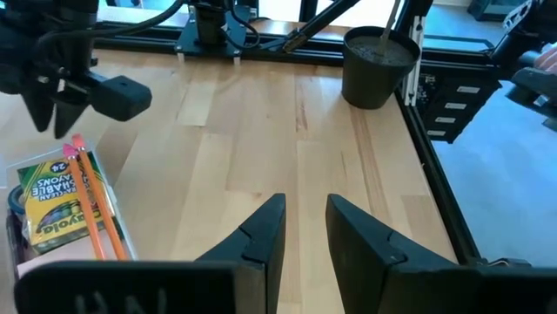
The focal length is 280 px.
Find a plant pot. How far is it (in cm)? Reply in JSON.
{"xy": [374, 73], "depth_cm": 41.9}
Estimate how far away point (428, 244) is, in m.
0.34
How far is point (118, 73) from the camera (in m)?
0.50
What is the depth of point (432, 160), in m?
0.42
